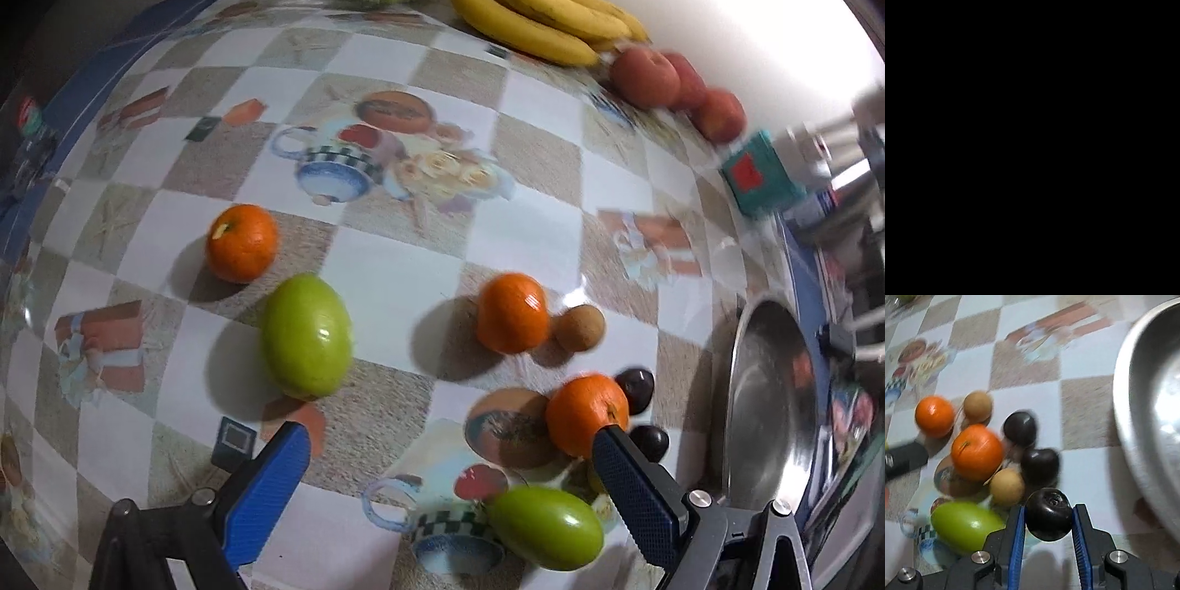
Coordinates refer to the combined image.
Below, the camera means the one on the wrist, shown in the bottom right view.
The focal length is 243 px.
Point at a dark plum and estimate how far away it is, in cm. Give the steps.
Pixel: (1049, 520)
Edges: (1024, 514), (1072, 514)
Apparent size = 1072 - 1024 = 48 px
Physical size ≈ 2.3 cm
Depth = focal length · physical size / apparent size = 243 · 2.3 / 48 = 11.6 cm
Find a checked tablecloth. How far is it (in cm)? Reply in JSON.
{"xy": [1086, 391], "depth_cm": 18.8}
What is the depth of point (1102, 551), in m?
0.081
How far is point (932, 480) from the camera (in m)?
0.200
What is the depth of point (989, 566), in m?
0.073
